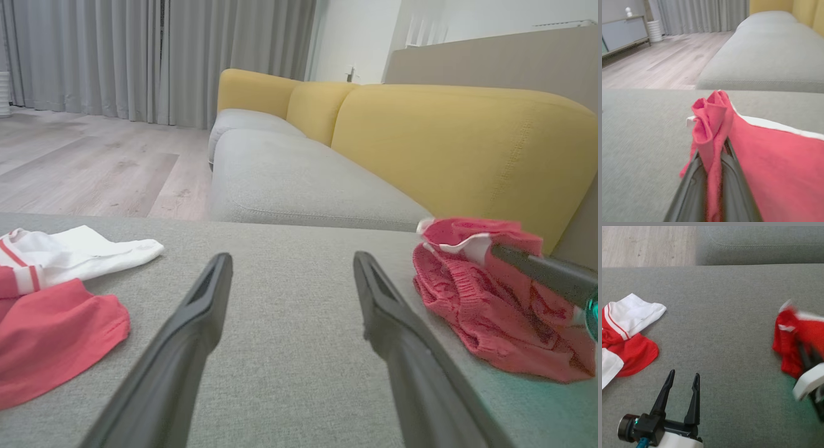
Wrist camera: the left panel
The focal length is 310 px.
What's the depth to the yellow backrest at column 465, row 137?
0.81 meters.

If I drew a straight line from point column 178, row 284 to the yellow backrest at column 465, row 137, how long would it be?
0.81 meters.

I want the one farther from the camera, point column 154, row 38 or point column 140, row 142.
Point column 154, row 38.

